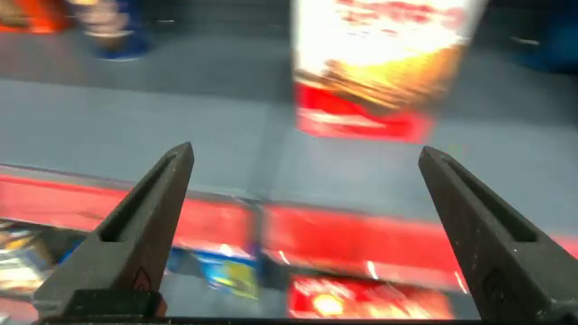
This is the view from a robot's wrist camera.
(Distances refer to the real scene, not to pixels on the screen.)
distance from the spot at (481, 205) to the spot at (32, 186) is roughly 30.2 centimetres
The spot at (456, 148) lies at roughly 25.9 centimetres from the camera.
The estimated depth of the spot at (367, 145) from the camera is 25.9 centimetres.
